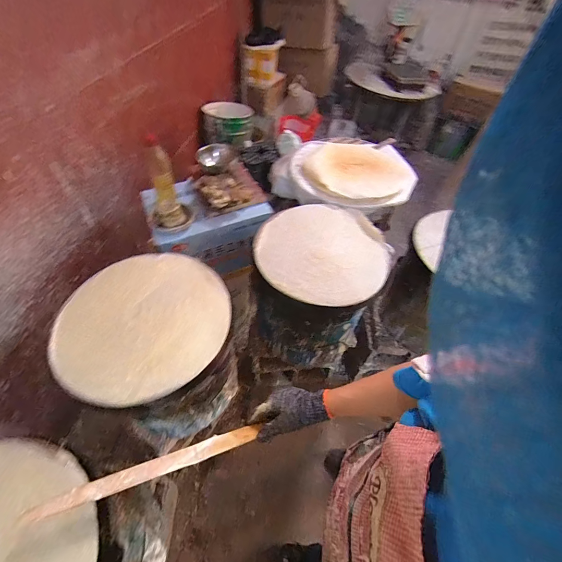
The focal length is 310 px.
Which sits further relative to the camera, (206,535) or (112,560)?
(206,535)

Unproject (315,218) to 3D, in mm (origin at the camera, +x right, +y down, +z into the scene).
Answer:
(107, -193, 946)

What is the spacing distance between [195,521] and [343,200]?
1.269 m

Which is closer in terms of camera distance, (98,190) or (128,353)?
(128,353)

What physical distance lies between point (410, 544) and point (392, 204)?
3.232ft

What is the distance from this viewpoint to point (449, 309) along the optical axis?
3.289 ft

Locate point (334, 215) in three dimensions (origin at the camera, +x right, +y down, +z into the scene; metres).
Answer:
(0.167, -0.202, 0.944)

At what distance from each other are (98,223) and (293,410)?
1.121 meters

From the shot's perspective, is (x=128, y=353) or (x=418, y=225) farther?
(x=418, y=225)

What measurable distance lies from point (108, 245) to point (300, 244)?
0.884 meters

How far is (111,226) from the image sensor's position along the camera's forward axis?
1.289 metres

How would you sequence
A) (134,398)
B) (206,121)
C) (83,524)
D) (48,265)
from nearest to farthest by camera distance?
(83,524)
(134,398)
(48,265)
(206,121)

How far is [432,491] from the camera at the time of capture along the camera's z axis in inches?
10.30

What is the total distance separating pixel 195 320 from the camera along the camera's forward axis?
689mm

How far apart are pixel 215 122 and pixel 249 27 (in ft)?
3.270

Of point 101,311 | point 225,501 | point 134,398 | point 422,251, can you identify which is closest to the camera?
point 134,398

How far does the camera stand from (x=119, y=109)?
1190mm

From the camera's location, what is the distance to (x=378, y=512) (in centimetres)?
33.4

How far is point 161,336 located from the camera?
66.4 cm

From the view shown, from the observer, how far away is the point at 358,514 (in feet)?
1.463

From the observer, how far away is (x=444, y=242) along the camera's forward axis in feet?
2.934

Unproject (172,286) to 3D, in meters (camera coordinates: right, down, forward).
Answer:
(-0.262, 0.013, 0.737)

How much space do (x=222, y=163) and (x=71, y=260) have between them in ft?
2.155
